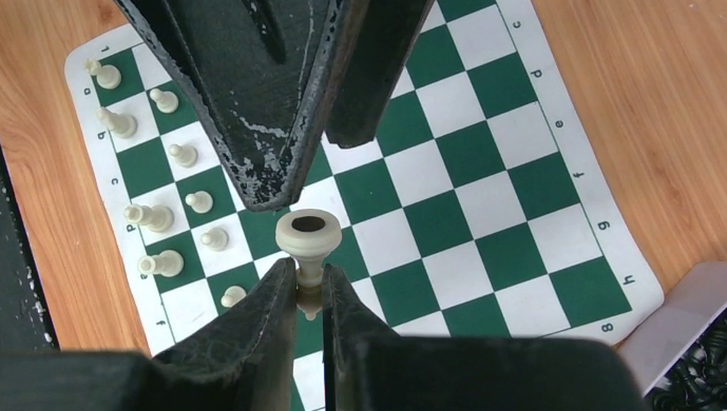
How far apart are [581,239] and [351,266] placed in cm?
15.3

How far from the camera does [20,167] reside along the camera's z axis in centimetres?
33.1

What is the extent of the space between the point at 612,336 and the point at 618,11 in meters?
0.217

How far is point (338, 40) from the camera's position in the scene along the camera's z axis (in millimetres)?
81

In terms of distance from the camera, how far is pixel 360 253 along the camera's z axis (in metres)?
0.313

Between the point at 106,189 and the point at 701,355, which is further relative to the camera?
the point at 106,189

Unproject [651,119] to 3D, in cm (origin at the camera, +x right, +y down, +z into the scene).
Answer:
(19.0, -5.7, 31.5)

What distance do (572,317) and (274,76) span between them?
0.283m

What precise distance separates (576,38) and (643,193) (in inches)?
4.46

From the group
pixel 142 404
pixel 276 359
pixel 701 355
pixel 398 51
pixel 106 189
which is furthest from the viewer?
pixel 106 189

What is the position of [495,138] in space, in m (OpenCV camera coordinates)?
(0.089, -0.045, 0.317)

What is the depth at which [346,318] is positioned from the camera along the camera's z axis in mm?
94

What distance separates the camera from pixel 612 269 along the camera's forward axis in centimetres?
30.5

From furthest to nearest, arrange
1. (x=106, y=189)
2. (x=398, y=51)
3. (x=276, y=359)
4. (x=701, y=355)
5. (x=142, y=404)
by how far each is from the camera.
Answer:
(x=106, y=189) → (x=701, y=355) → (x=398, y=51) → (x=276, y=359) → (x=142, y=404)

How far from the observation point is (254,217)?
31.8 centimetres

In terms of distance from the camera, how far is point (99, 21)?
0.338 m

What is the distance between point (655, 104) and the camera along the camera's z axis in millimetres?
315

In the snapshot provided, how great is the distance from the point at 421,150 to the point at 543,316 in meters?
0.137

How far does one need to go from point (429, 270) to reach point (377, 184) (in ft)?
0.225

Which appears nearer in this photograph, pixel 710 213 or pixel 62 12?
pixel 710 213

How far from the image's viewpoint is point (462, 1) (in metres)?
0.326

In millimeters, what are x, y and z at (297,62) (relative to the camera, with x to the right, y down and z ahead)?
(-13, -27, 85)
